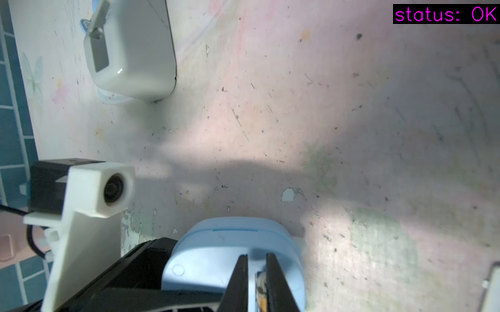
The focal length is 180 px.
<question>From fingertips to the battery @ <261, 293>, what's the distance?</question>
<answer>0.014 m</answer>
